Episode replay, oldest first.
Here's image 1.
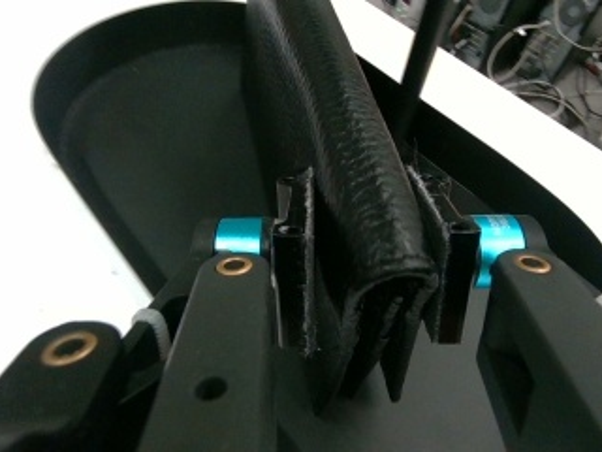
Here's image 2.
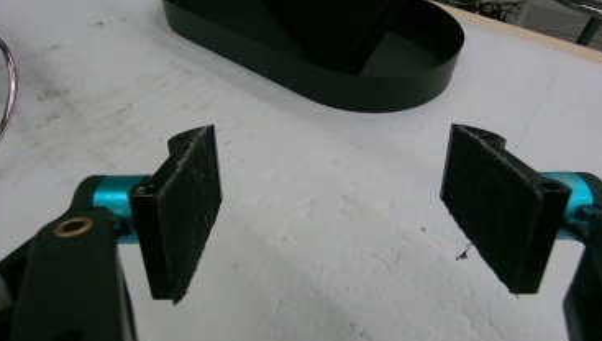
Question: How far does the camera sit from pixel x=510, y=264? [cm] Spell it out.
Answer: Eight centimetres.

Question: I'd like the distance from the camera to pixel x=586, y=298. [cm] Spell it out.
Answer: Seven centimetres.

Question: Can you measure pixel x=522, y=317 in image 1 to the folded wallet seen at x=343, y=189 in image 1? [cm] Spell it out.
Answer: Five centimetres.

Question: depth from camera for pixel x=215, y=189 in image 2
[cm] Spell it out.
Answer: Twelve centimetres.

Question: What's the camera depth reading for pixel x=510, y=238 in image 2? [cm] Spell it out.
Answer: Eight centimetres.

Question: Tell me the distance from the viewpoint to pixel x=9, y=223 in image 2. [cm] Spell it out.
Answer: Nineteen centimetres.

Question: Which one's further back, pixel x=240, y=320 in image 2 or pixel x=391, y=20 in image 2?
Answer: Pixel x=391, y=20 in image 2.

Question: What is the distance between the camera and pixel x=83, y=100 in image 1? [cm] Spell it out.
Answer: Twenty-three centimetres.

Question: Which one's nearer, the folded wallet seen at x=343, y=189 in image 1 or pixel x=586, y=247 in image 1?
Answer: The folded wallet seen at x=343, y=189 in image 1.

